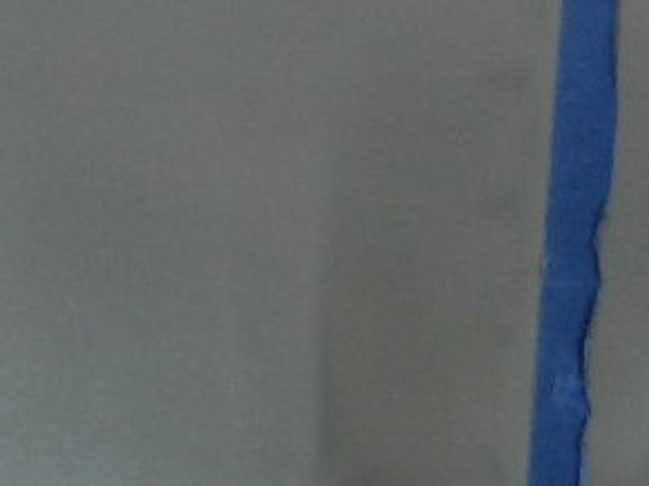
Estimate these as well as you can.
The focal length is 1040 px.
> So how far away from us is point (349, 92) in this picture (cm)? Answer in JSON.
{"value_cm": 16.1}
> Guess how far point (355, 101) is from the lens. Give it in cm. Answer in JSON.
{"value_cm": 16.1}
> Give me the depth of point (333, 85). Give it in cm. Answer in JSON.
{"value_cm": 16.1}
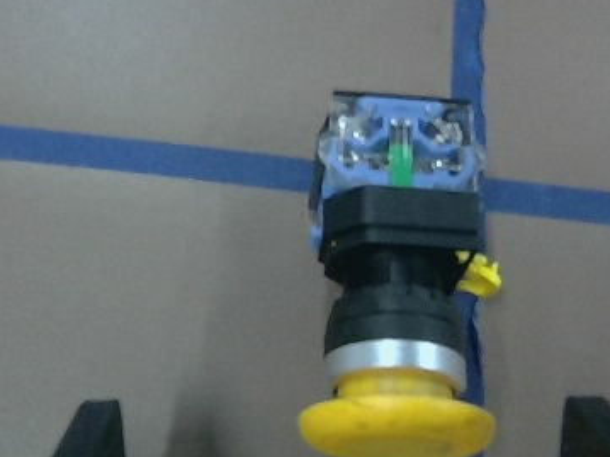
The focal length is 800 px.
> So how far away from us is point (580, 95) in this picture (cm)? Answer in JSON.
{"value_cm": 22.2}
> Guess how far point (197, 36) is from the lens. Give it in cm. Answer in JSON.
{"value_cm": 22.2}
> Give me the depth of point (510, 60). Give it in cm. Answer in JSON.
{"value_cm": 22.6}
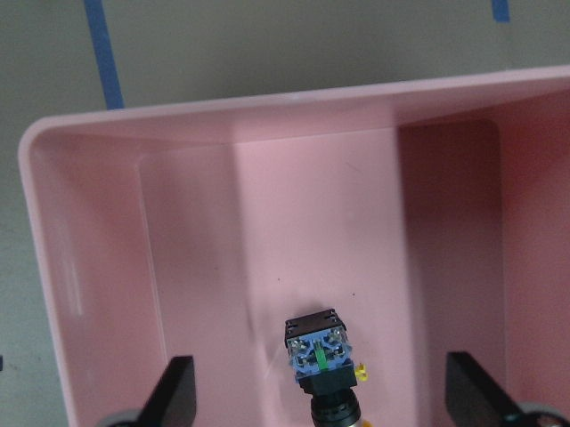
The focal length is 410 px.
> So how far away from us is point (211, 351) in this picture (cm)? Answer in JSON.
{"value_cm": 25.6}
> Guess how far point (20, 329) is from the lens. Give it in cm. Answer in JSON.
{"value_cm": 25.3}
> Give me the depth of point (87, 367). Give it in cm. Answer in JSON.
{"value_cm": 16.8}
